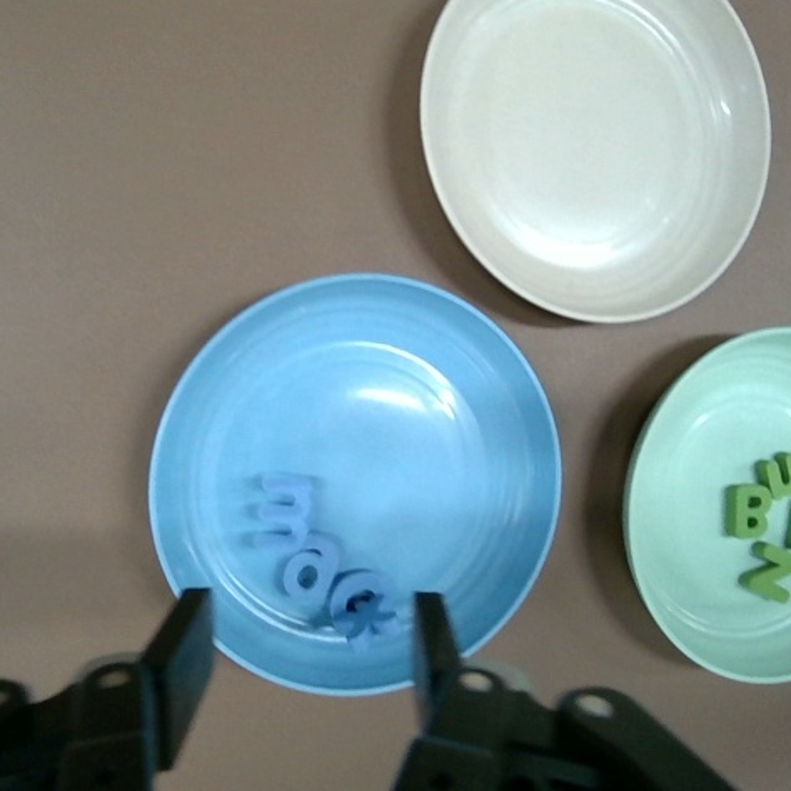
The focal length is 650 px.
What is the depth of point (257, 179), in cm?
31.2
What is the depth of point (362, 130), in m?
0.323
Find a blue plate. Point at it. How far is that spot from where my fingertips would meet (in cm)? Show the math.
Where the fingertips would meet: pixel (311, 642), depth ≈ 16.4 cm
Blue plate: pixel (356, 444), depth ≈ 32.5 cm
Forward = object depth − fingertip depth = 32.5 − 16.4 = 16.1 cm
Right of the fingertips ≈ 1.2 cm
Down from the fingertips ≈ -3.9 cm
Total distance = √(forward² + right² + down²) = √(16.1² + 1.2² + (-3.9)²) = 16.6 cm
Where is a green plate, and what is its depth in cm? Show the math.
Pixel: (771, 391)
Edges: (752, 334), (752, 681)
Size in pixels = 681 − 334 = 347 px
True size ≈ 19.3 cm
Depth = focal length × true size ÷ size in pixels = 650 × 19.3 ÷ 347 = 36.2 cm
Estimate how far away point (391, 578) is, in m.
0.329
